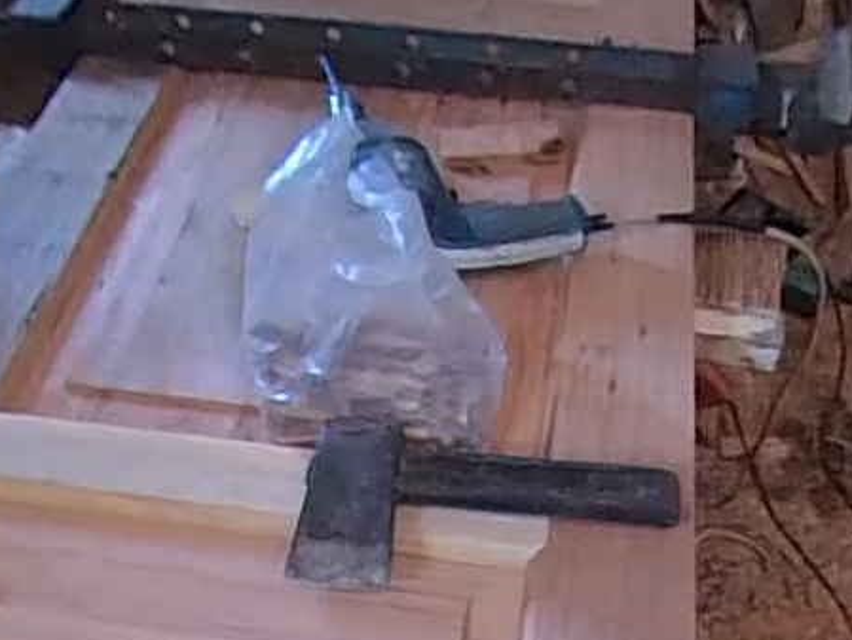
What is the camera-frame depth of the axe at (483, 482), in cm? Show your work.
Edges: (307, 465), (676, 524)
Actual size across the line of sight ≈ 24.4 cm
Size in pixels = sqrt((676 - 307)^2 + (524 - 465)^2) = 374 px
Focal length ≈ 1100 px
Distance from the camera = focal length * actual size / size in pixels = 1100 * 24.4 / 374 = 71.8 cm
